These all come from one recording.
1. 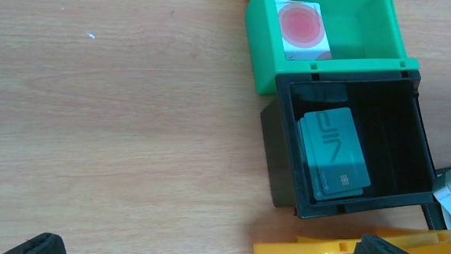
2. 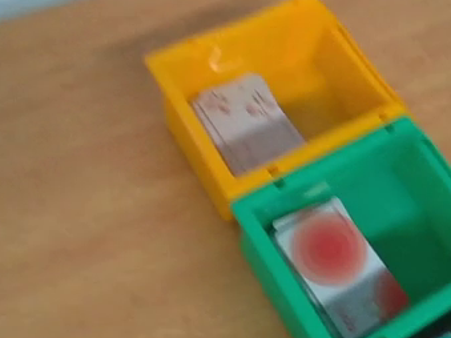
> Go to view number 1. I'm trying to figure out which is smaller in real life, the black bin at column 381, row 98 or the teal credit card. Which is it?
The teal credit card
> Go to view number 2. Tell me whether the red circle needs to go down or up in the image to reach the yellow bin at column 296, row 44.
Up
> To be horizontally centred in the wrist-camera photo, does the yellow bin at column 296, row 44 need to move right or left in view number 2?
Left
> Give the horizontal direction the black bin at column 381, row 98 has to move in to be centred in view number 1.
Left
